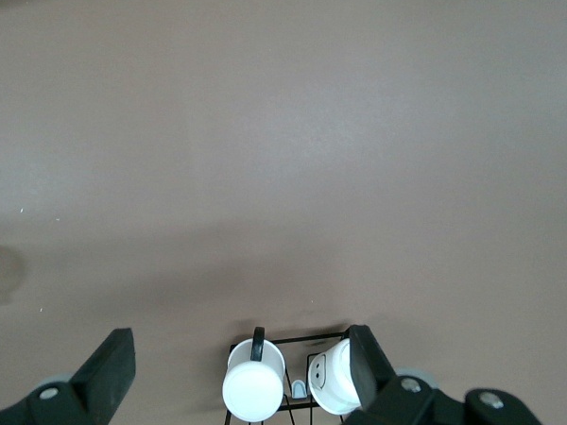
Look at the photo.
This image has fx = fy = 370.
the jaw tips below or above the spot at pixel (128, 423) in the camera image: above
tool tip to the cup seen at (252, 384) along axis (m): 0.33
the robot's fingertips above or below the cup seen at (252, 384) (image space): above
